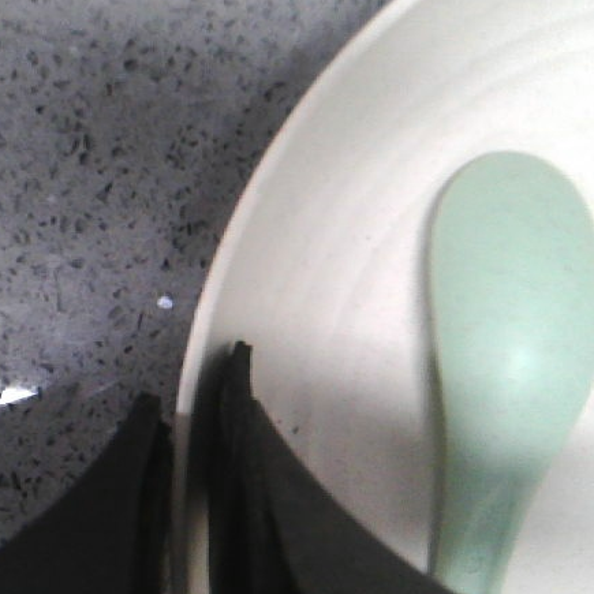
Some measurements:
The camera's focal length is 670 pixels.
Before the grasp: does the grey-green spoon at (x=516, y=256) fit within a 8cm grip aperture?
Yes.
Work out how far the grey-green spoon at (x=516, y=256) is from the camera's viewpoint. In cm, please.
Around 14.6cm.
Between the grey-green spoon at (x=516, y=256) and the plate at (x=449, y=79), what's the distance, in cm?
Around 4.0cm.
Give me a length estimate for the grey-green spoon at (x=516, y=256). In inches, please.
Around 3.2in.
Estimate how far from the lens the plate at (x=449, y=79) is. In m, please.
Around 0.140m.
